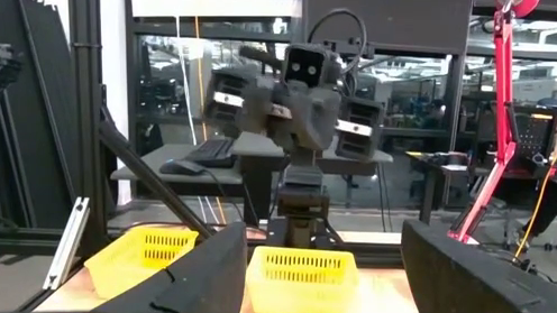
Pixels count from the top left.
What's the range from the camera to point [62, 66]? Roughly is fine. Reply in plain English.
Looks like 2.7 metres.
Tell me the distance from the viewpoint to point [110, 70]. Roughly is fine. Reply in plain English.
About 3.3 metres.
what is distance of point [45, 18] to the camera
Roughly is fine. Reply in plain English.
The camera is 2.6 metres from point [45, 18].
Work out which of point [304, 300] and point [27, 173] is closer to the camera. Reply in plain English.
Point [304, 300] is closer to the camera.
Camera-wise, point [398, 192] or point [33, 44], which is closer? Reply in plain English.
The nearer one is point [33, 44].
